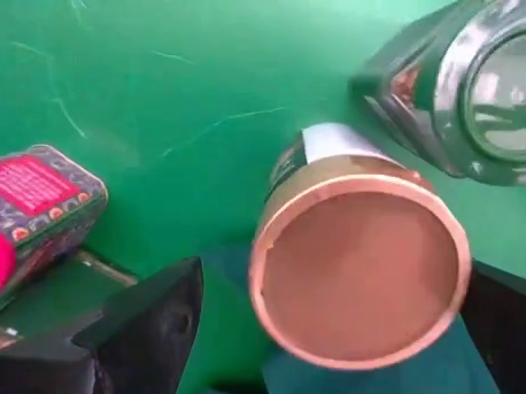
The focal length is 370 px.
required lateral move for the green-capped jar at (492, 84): Right.
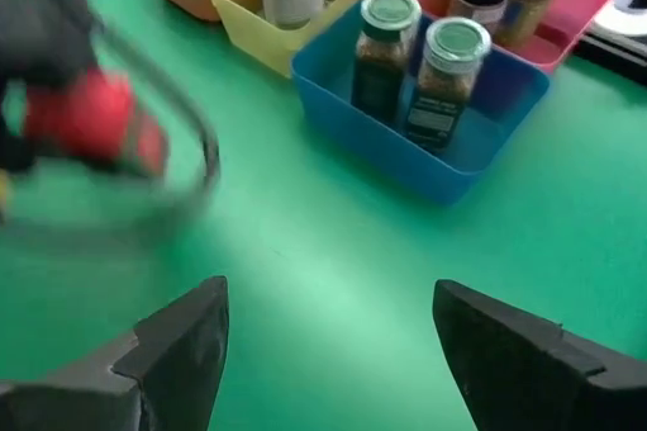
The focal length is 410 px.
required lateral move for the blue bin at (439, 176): Right.
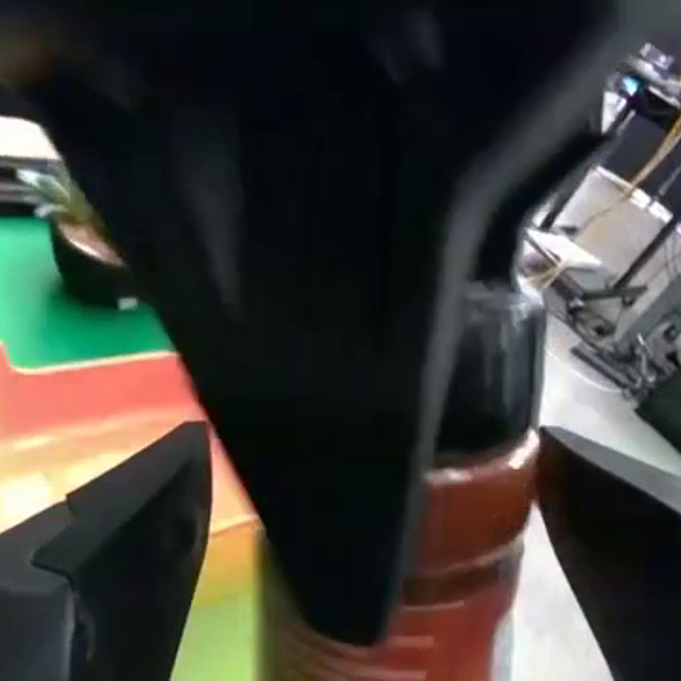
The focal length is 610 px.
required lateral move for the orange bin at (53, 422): Left.
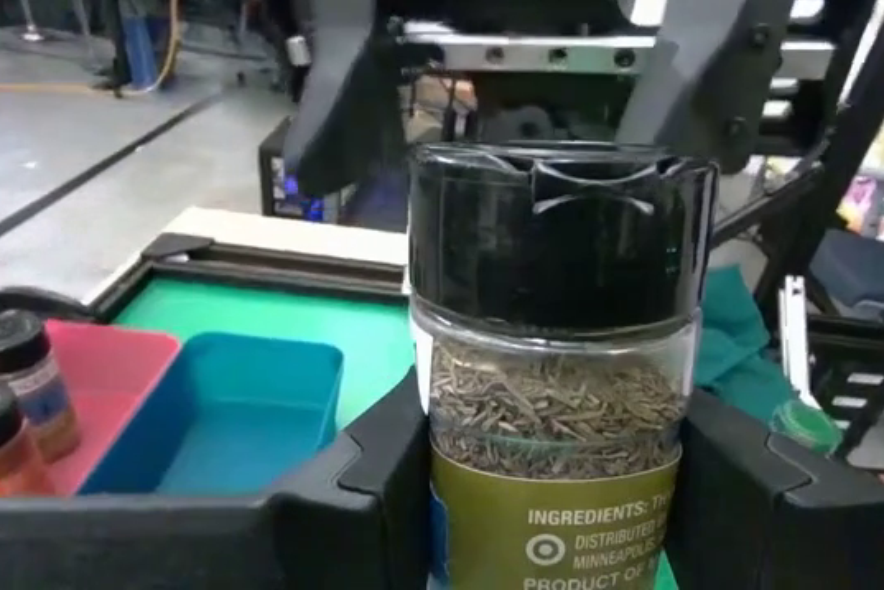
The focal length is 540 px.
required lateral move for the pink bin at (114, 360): Left.
